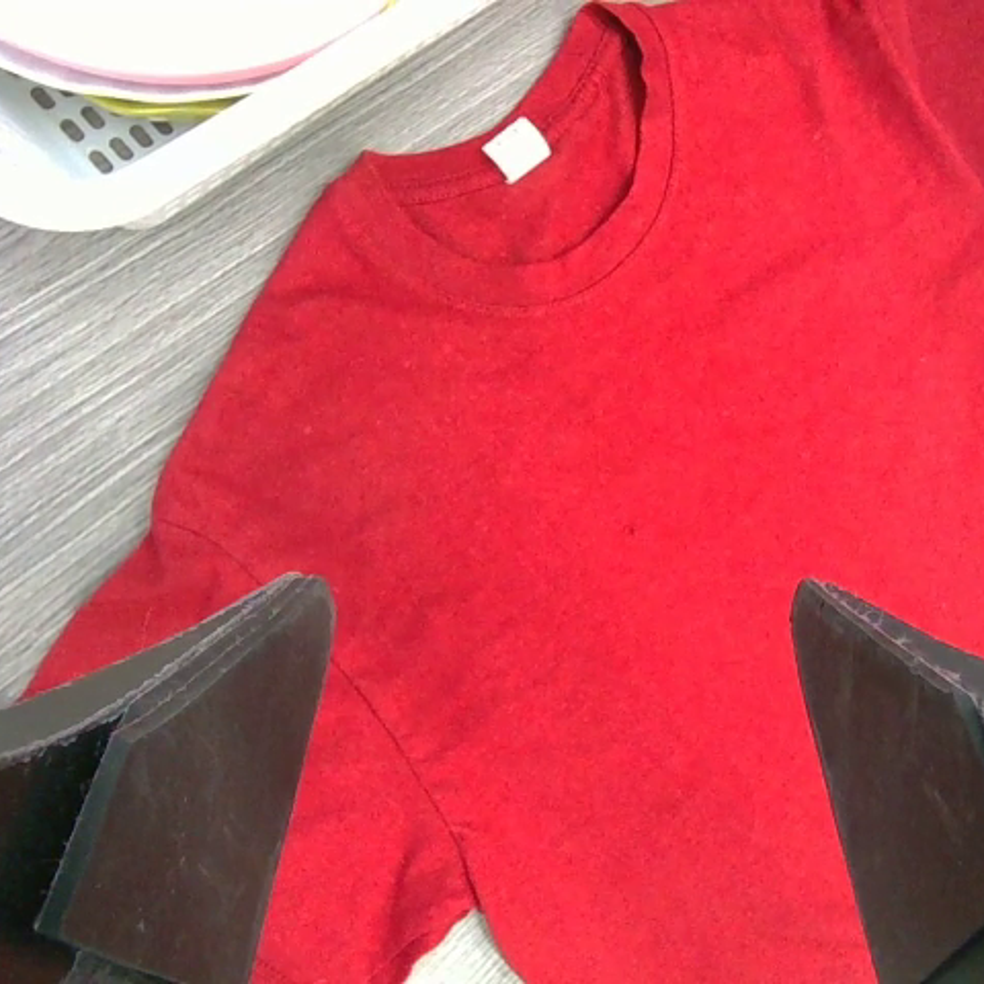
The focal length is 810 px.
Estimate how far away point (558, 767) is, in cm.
35.0
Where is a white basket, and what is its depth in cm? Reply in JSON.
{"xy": [146, 169], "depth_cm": 23.0}
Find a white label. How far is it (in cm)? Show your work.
Location: (519, 148)
Opposite edges: (502, 130), (533, 168)
Size in the image = √((533 - 502)² + (168 - 130)²) = 49 px
True size ≈ 2.2 cm
Distance = focal length × true size / size in the image = 810 × 2.2 / 49 = 36.4 cm
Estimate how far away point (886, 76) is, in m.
0.44
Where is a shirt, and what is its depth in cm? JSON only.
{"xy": [784, 333], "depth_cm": 41.1}
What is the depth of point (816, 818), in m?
0.39
